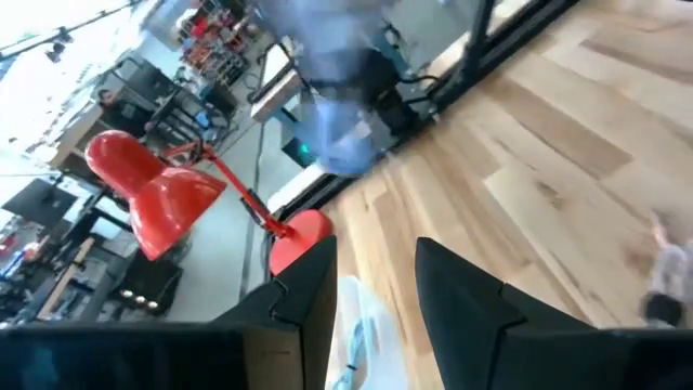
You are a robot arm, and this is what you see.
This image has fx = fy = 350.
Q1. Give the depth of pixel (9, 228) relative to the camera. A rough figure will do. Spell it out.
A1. Three hundred thirty-two centimetres

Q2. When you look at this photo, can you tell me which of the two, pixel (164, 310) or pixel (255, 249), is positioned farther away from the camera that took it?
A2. Pixel (164, 310)

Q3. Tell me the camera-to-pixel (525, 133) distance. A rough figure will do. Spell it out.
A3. Forty-eight centimetres

